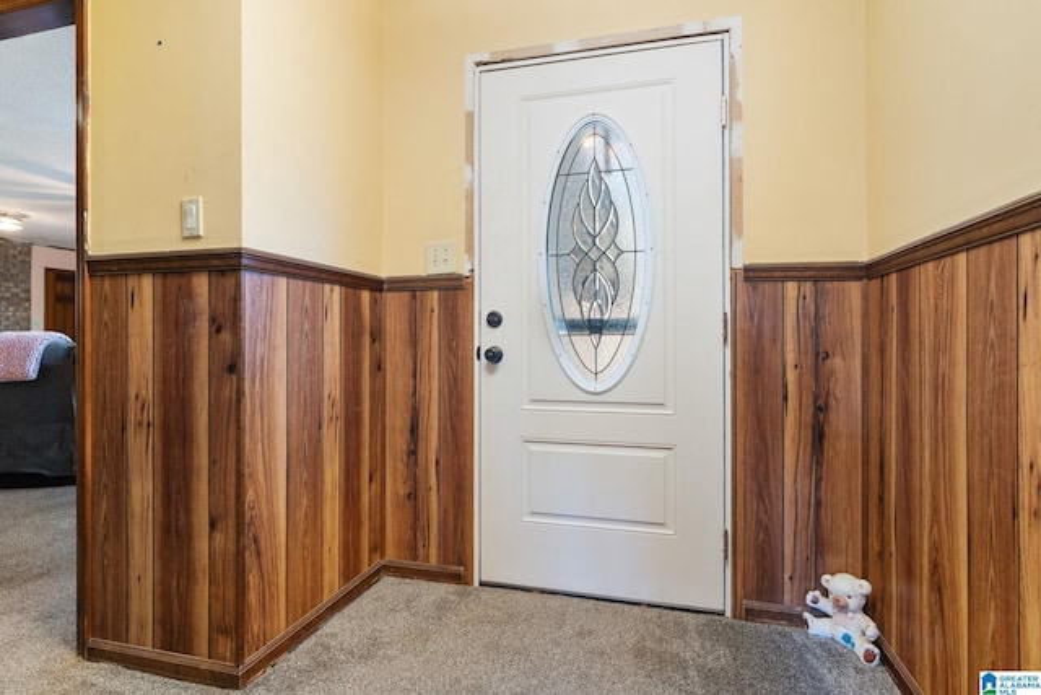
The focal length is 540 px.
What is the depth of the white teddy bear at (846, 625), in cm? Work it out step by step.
Edge pixels: (865, 579), (865, 664)
Real span ≈ 24.4 cm
Span in pixels = 664 - 579 = 85 px
Depth = focal length * real span / span in pixels = 540 * 24.4 / 85 = 155.0 cm
